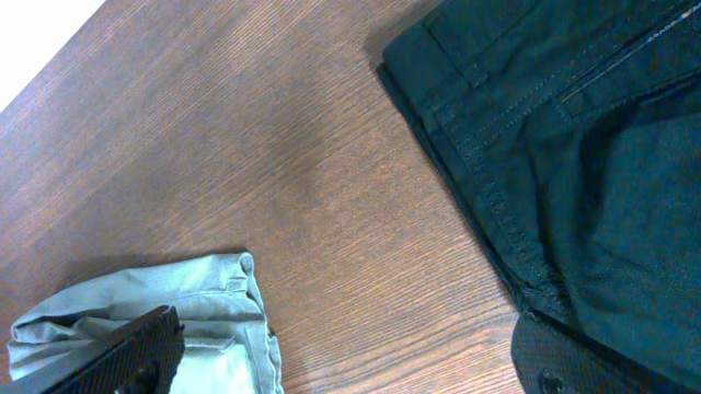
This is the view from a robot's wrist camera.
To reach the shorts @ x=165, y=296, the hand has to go left.
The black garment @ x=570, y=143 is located 183 millimetres from the end effector's fingertips.
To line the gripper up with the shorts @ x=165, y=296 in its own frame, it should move 168 millimetres to the left and 148 millimetres down.
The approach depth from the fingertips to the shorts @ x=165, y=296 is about 184 millimetres.
